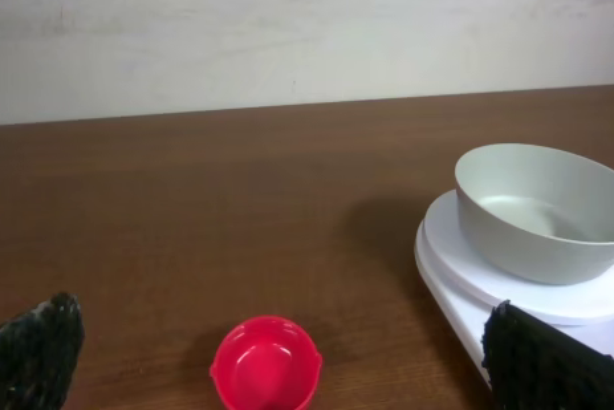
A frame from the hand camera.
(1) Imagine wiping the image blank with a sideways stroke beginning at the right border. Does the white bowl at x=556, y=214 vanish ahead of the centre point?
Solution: Yes.
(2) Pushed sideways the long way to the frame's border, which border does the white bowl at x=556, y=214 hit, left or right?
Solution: Left.
